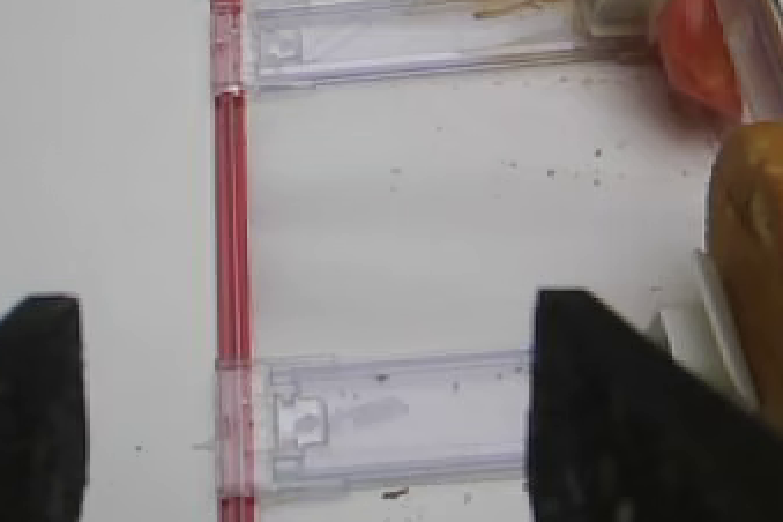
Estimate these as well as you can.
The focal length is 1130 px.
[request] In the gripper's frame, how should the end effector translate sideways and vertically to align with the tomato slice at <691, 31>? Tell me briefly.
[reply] The gripper should go 12.2 cm right and 3.4 cm down.
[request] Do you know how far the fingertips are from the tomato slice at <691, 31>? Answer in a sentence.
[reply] The tomato slice at <691, 31> sits 26.3 cm from the gripper's fingertips.
